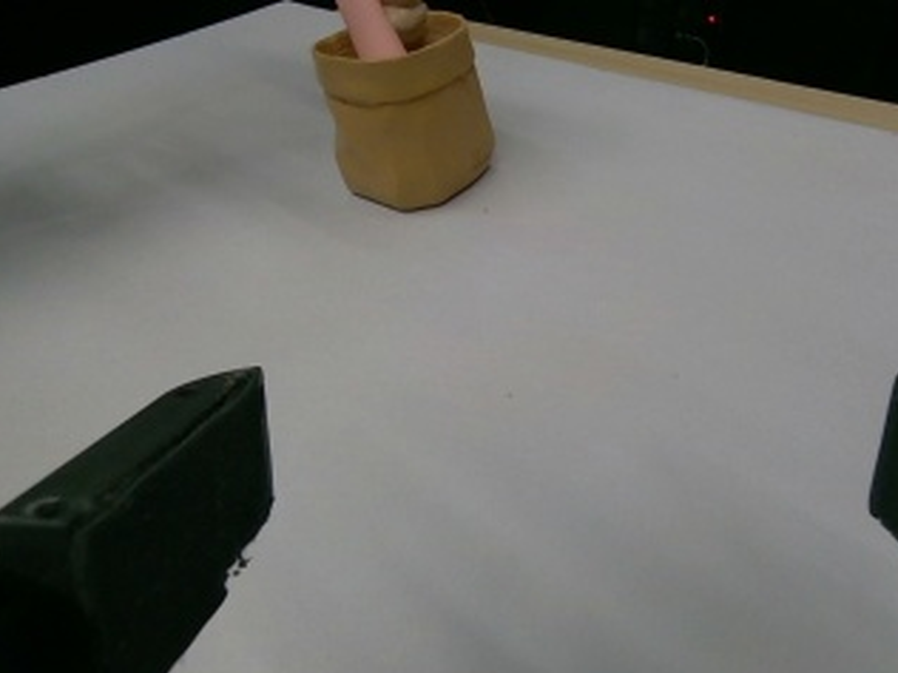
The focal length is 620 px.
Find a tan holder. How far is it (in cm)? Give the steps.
Position in the image: (404, 103)
Endpoints: (335, 130), (482, 97)
Size in pixels = √((482 - 335)² + (130 - 97)²) = 151 px
Real size ≈ 7.5 cm
Depth = focal length · real size / size in pixels = 620 · 7.5 / 151 = 30.8 cm
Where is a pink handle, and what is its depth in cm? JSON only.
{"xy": [373, 35], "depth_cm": 29.1}
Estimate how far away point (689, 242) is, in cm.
28.4
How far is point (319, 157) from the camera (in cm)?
37.2
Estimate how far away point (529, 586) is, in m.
0.171
